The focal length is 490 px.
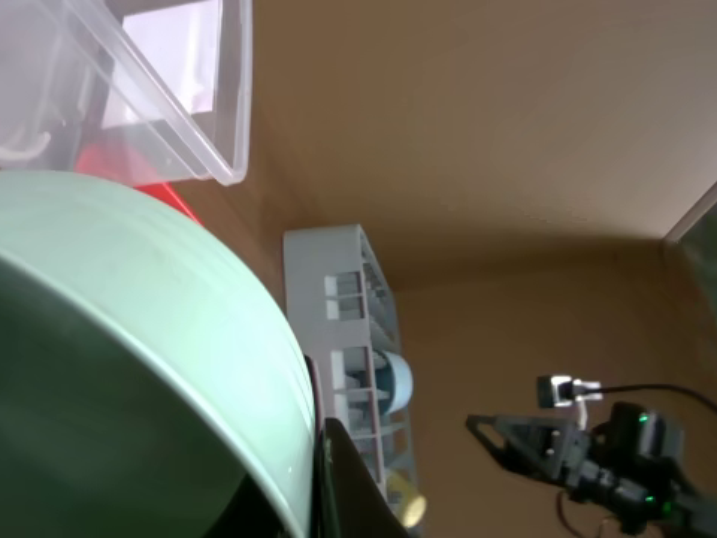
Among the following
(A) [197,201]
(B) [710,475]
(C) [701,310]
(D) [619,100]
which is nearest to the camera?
(A) [197,201]

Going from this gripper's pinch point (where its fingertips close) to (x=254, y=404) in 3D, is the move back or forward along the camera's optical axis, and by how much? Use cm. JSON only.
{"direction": "back", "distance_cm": 2.6}

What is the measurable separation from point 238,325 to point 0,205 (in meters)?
0.038

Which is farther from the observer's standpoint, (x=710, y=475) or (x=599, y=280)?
(x=599, y=280)

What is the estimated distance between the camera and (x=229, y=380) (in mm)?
67

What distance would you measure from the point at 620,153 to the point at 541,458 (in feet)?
1.577

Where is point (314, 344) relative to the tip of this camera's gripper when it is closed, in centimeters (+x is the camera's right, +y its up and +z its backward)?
(-4.5, -5.7, -49.2)

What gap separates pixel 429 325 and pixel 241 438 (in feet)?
3.629

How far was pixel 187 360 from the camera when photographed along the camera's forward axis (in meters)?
0.061

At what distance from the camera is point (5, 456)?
0.119 meters

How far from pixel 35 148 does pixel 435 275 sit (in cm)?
98.5

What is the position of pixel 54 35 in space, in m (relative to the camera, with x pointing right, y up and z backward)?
(-0.089, 0.069, -0.134)

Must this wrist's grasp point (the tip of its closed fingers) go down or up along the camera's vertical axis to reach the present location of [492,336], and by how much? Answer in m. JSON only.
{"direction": "down", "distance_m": 0.118}

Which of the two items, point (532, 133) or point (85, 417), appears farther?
point (532, 133)

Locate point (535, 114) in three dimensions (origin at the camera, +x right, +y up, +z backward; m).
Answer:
(0.236, 0.208, -0.676)

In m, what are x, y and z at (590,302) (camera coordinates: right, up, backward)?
(0.497, -0.073, -1.092)

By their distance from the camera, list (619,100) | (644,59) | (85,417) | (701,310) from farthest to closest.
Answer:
(701,310), (619,100), (644,59), (85,417)

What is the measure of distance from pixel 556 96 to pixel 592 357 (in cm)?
62.7

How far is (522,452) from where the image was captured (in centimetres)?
56.5

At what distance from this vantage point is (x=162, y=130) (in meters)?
0.174

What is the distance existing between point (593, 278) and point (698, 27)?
62.4cm

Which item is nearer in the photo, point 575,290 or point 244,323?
point 244,323

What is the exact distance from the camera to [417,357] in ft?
3.713

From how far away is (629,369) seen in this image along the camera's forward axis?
1057 millimetres

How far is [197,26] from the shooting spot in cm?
24.6

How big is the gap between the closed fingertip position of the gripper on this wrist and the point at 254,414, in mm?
31

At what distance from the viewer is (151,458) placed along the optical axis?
12.8 cm
